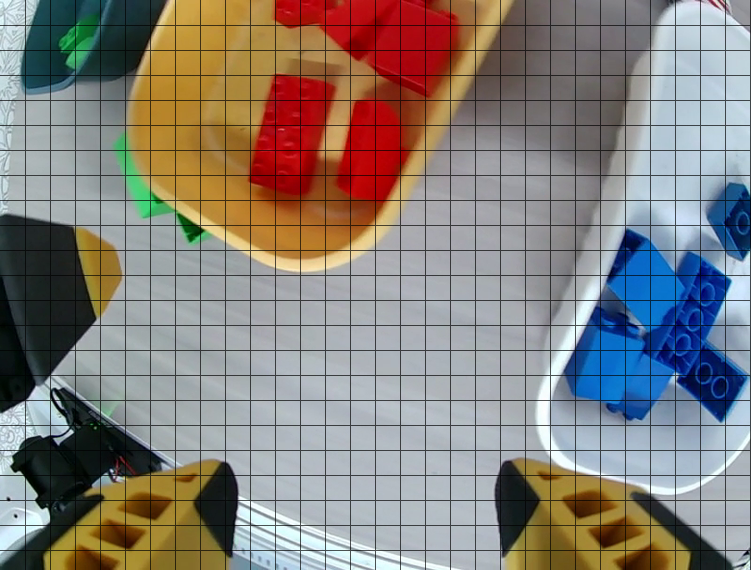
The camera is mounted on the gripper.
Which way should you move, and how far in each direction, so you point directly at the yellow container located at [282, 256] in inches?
left: 1.6, then up: 0.8
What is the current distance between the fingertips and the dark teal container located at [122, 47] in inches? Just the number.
11.8
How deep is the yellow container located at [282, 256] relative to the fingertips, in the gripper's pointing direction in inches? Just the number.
3.9
